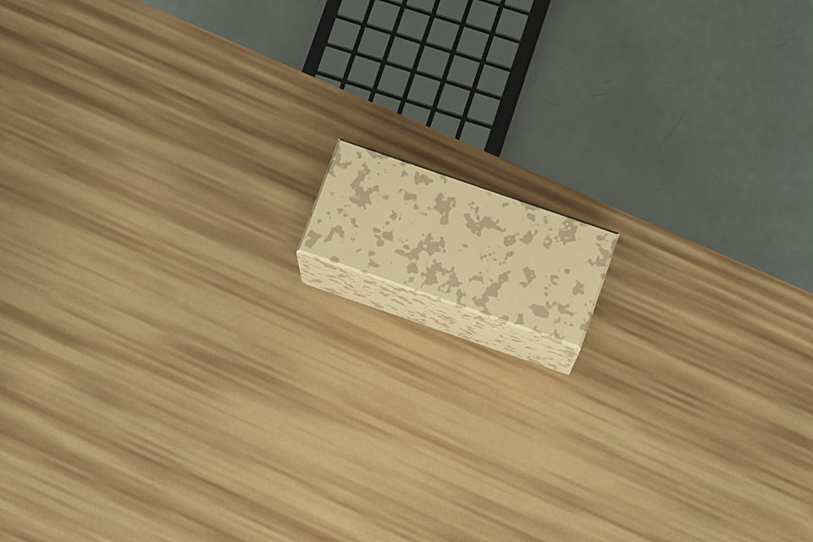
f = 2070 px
Q1. Estimate the true distance between the spot at <438, 43> and the box at pixel <455, 256>. (Unit: cm) Roughly is fine.
A1. 69 centimeters

Q2. Could you estimate how far the spot at <373, 402> is from the camera, in cm? Roughly is fine.
A2. The depth is 61 centimeters.

Q3. Please report the distance between the lens and the box at pixel <455, 256>. (Unit: cm) Roughly is fine.
A3. Estimated at 58 centimeters.

Q4. Depth estimate for the spot at <438, 43>, please. (Unit: cm) Roughly is fine.
A4. That's 126 centimeters.

Q5. Work out how far the spot at <580, 213> is from the camera's viewpoint. (Unit: cm) Roughly is fine.
A5. Approximately 63 centimeters.

Q6. which of the spot at <775, 523> and the spot at <709, 114> does the camera see from farther away
A6. the spot at <709, 114>

